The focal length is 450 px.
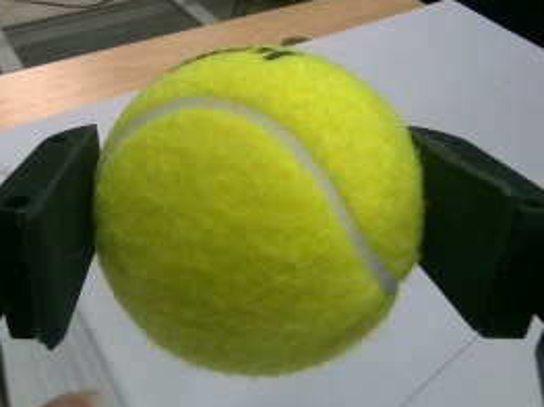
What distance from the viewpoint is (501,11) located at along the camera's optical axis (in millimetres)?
1195

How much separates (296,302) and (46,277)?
4.5 centimetres

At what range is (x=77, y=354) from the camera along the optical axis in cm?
22.0

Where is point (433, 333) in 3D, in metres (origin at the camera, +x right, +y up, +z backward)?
(0.092, -0.076, -0.273)

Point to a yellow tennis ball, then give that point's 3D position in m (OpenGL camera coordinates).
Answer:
[253, 205], at (-0.003, 0.000, -0.078)

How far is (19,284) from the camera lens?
0.243 feet

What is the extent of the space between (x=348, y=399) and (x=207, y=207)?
0.627 feet

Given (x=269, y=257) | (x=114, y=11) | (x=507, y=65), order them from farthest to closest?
(x=114, y=11) > (x=507, y=65) > (x=269, y=257)

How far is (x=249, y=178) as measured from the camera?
3.06 inches

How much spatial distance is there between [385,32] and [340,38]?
6.5 cm

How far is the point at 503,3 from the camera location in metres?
1.183

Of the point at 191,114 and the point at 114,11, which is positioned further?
the point at 114,11

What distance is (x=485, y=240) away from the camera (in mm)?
88

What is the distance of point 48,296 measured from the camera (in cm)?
7.7

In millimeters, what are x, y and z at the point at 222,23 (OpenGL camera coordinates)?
(-59, 210, -516)

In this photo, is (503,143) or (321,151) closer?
(321,151)

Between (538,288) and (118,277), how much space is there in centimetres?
7.9

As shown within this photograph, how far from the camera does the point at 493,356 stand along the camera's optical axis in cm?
27.3
